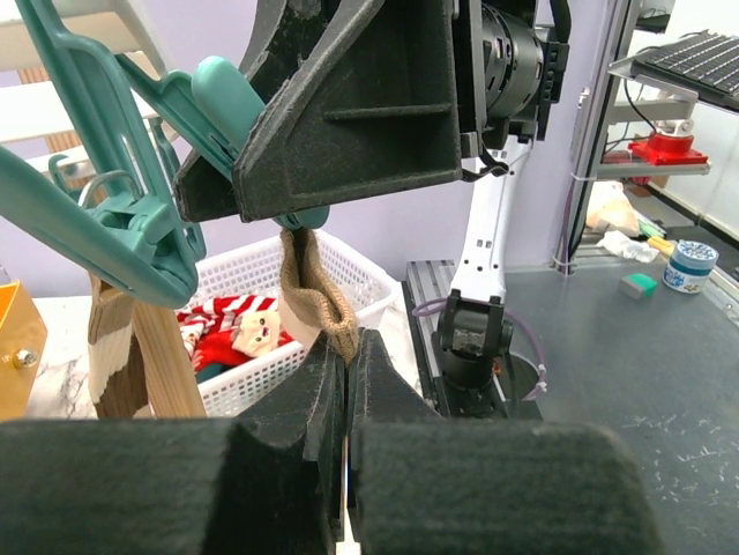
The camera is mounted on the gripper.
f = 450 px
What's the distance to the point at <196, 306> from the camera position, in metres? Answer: about 0.696 metres
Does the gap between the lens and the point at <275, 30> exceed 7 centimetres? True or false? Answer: true
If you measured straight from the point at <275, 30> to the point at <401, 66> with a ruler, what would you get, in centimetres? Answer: about 4.4 centimetres
